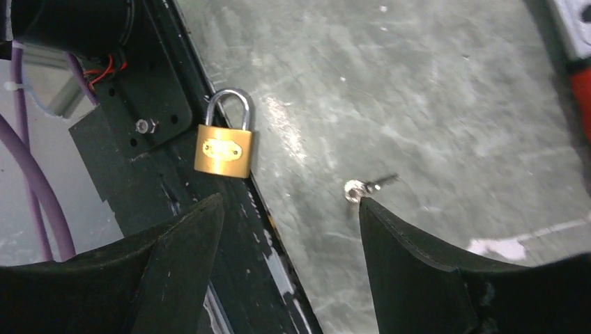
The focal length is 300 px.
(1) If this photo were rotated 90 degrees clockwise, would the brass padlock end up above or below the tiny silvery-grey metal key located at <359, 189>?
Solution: above
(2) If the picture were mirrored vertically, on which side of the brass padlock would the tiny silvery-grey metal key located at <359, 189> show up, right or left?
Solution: right
